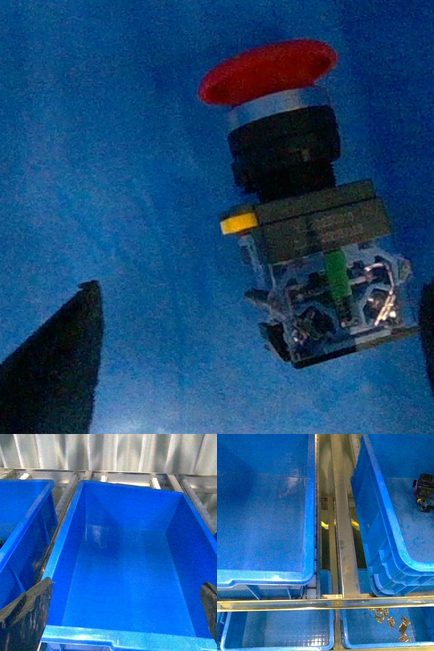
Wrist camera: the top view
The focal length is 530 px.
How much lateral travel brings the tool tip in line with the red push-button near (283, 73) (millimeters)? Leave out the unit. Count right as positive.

+11

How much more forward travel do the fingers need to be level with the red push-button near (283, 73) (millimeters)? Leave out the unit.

67

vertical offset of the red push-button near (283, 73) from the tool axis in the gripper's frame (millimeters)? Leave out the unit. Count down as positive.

-23

